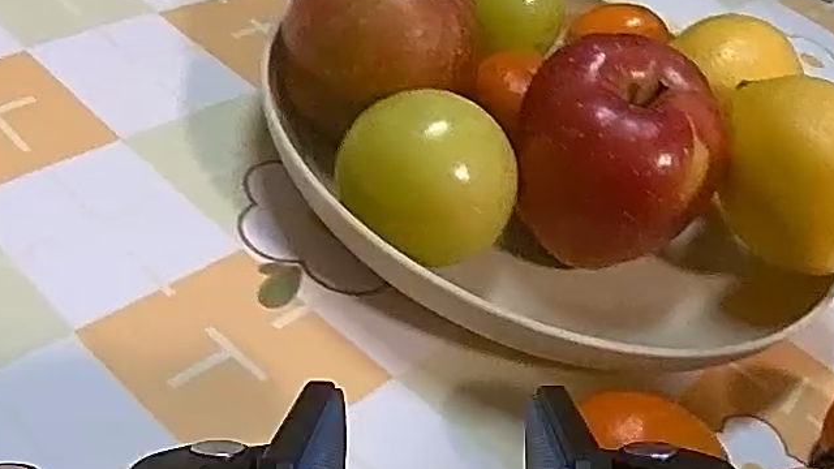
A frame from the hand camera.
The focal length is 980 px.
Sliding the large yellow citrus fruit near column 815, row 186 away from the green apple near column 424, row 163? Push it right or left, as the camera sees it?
right
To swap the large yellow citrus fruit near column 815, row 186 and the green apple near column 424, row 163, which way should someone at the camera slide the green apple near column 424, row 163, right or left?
right
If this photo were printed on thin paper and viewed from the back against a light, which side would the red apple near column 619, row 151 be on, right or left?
left
